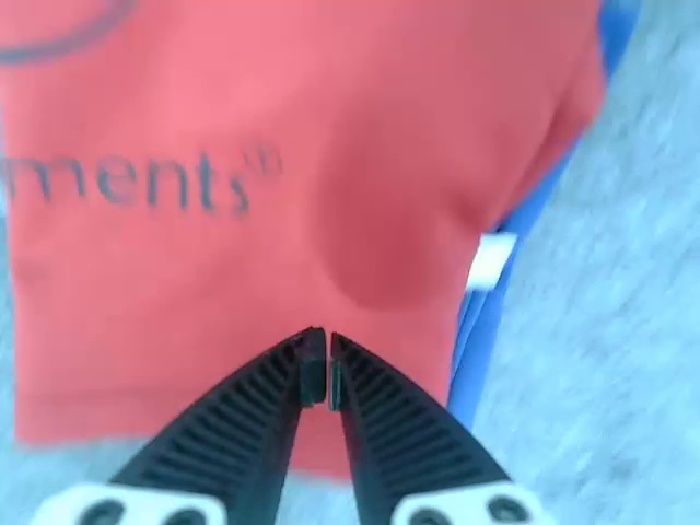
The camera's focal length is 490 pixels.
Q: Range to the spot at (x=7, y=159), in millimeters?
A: ~148 millimeters
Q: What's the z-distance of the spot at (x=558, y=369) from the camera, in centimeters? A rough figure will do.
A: ~20 centimeters
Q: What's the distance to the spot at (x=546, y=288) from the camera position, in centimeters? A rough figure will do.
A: ~19 centimeters
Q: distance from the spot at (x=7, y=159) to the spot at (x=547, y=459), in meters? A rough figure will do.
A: ~0.23 meters
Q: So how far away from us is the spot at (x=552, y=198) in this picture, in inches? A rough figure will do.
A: ~7 inches
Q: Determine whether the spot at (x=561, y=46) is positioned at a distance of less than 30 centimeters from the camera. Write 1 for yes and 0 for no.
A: 1
